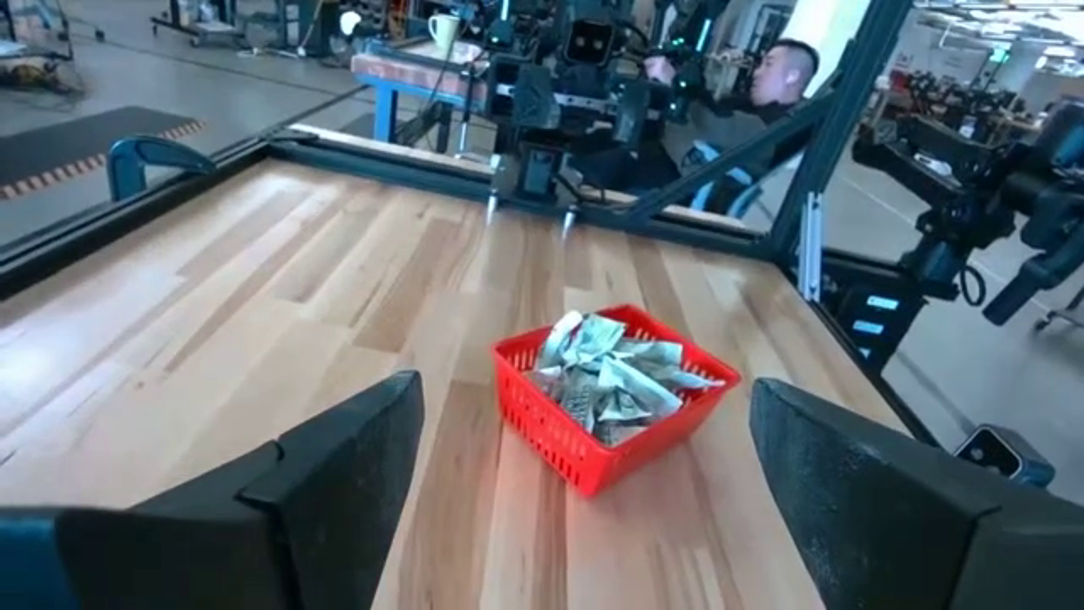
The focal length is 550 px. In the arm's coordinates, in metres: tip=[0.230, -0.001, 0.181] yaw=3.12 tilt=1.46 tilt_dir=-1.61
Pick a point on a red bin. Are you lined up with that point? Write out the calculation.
Red bin: at (588, 463)
Where the gripper would land if lowered straight down: below the image
Gap right in the image ≈ 0.042 m
Gap up in the image ≈ 0.155 m
Image right, in the arm's axes = (cos(yaw), sin(yaw)) = (cos(3.12), sin(3.12)) = (-1.000, 0.022)
Image up, in the arm's axes = (-sin(yaw), cos(yaw)) = (-0.022, -1.000)
Move = gap right * image right + gap up * image up = 0.042 * (-1.000, 0.022) + 0.155 * (-0.022, -1.000) = (-0.045, -0.154) m
New position = tip + move = (0.230, -0.001) + (-0.045, -0.154) = (0.185, -0.155) m
Length of the move = sqrt((-0.045)^2 + (-0.154)^2) = 0.160 m
Lined up (within 0.02 m)? 0.160 >= 0.02, so no
